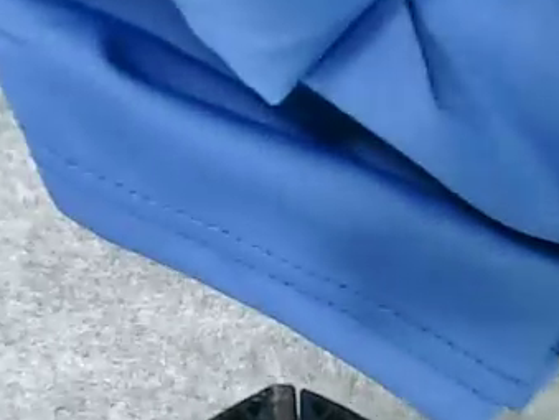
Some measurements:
### How far back from the lens is the surface at column 225, row 122 (centimetres)? No need to be exact. Tell me briefly.
Maybe 13 cm.

### Answer this for the image: the surface at column 70, row 267 closer to the camera than the surface at column 454, row 86? Reply YES or NO.
NO

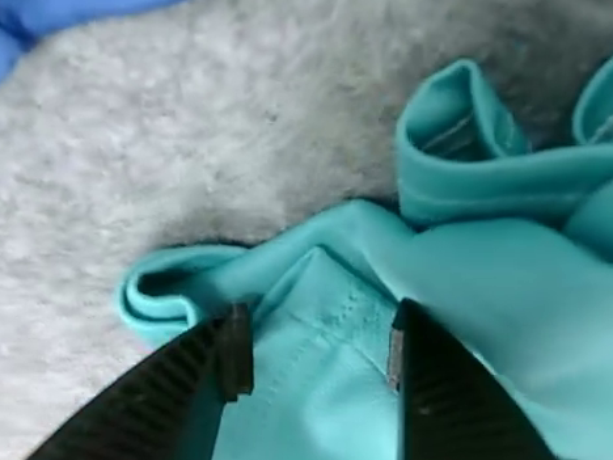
### How far back from the lens is the surface at column 523, row 17 (centimetres)? No need to be exact. Tell me briefly.
Maybe 9 cm.

### Answer this for the image: the surface at column 554, row 0 closer to the camera than the surface at column 119, row 164? Reply YES or NO.
YES

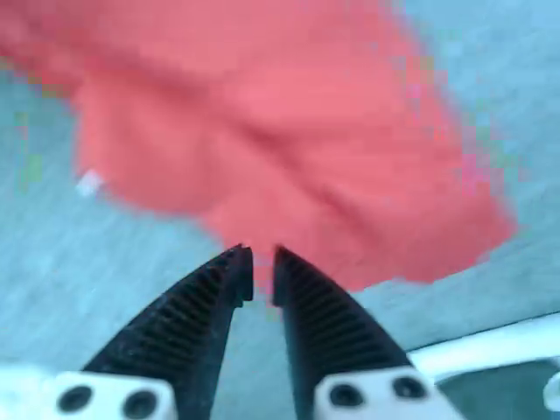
### How far back from the lens is the surface at column 304, row 143 (centimetres)? No need to be exact. Tell me briefly.
Maybe 17 cm.

### Answer this for the image: the surface at column 86, row 146 closer to the camera than the surface at column 506, row 396? Reply YES or NO.
YES

